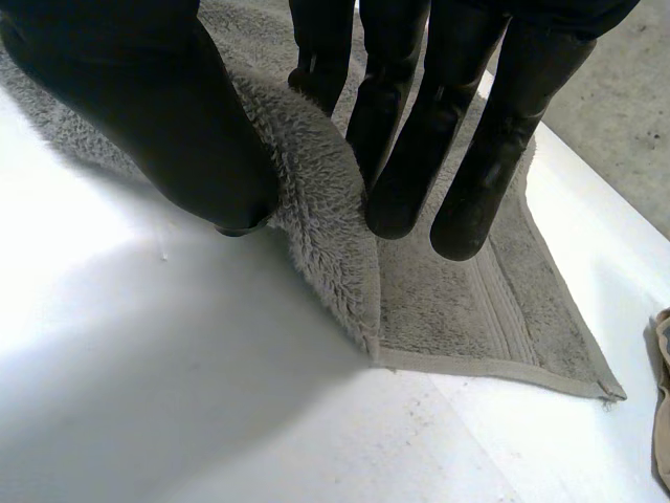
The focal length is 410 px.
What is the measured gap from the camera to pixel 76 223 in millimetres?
145

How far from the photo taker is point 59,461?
0.105 metres

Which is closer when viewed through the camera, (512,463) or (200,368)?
(200,368)

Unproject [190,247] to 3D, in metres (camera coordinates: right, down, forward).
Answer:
(-0.055, 0.000, 0.161)

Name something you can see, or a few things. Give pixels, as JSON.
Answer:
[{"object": "grey towel", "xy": [319, 210]}]

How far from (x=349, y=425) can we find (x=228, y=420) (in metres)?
0.044

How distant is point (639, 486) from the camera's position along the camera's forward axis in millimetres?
204

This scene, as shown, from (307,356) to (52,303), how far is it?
0.086 m

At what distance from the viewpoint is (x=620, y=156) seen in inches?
22.13

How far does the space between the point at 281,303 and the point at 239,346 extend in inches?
1.04

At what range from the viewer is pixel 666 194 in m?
0.539

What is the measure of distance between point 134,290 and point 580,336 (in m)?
0.261

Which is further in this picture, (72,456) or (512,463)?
(512,463)

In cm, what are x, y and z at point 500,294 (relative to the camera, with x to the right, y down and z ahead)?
(10.2, 2.8, 24.7)

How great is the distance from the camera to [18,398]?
0.108 metres

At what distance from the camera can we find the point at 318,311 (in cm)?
17.2

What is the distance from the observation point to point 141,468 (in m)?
0.112

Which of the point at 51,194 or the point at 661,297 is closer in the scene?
the point at 51,194
